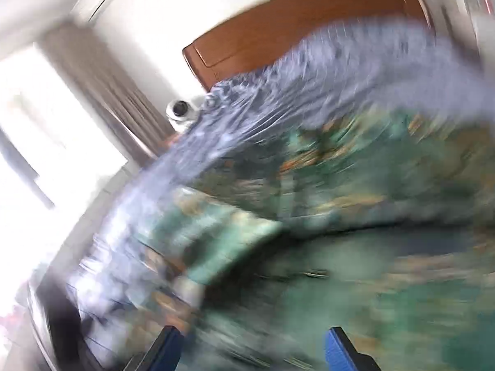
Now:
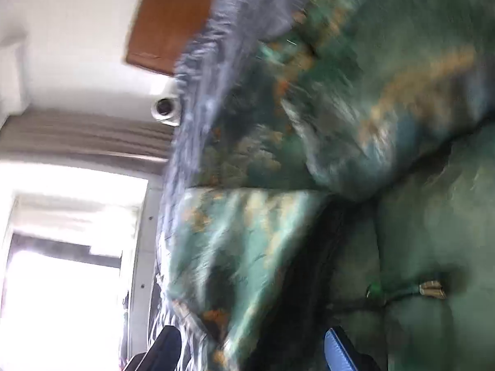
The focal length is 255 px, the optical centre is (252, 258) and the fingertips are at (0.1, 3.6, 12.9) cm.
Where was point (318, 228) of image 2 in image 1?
[274, 238]
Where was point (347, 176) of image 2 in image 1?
[299, 224]
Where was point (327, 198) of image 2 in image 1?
[284, 228]
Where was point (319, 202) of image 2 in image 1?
[281, 228]
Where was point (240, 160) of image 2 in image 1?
[235, 191]
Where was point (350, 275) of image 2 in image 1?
[279, 265]
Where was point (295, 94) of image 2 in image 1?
[293, 175]
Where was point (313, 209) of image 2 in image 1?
[277, 230]
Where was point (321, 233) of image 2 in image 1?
[274, 241]
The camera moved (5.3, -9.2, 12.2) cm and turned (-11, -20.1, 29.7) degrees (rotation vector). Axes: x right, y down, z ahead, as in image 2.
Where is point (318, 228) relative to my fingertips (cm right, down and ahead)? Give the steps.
In image 1: (274, 238)
Lens distortion: small
Without the rotation = (274, 238) rotated by (11, 20.1, -29.7) degrees = (341, 151)
Shift in y = 151 − 228 = -77 px
Pixels from centre = 151 − 258 = -107 px
Depth = (focal length × move down − pixels from centre × move ahead) ÷ shift = (255 × (-9.2) − (-107) × 12.2) ÷ (-77) = (-2346 − (-1305.4)) ÷ (-77) = -1040.6 ÷ (-77) = 13.5 cm
Right of the camera = (x − centre x) × depth ÷ focal length = (318 − 252) × 13.5 ÷ 255 = 3.5 cm
Down from the camera = (y − centre y) × depth ÷ focal length = (228 − 258) × 13.5 ÷ 255 = -1.6 cm
Offset = (right, down, depth) − fingertips = (3.5, -1.6, 13.5) − (0.1, 3.6, 12.9) = (3.4, -5.2, 0.6) cm
Would closing now pinch that exact spot? no
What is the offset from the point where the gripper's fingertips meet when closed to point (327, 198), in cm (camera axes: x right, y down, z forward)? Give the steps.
In image 1: (284, 228)
Lens distortion: small
Without the rotation = (284, 228) rotated by (11, 20.1, -29.7) degrees = (346, 133)
Shift in y = 133 − 198 = -65 px
Pixels from centre = 133 − 258 = -125 px
Depth = (focal length × move down − pixels from centre × move ahead) ÷ shift = (255 × (-9.2) − (-125) × 12.2) ÷ (-65) = (-2346 − (-1525)) ÷ (-65) = -821 ÷ (-65) = 12.6 cm
Right of the camera ≈ 3.9 cm
Down from the camera ≈ -3.1 cm
Offset = (right, down, depth) − fingertips = (3.9, -3.1, 12.6) − (0.1, 3.6, 12.9) = (3.8, -6.7, -0.3) cm
Would closing now pinch that exact spot? no
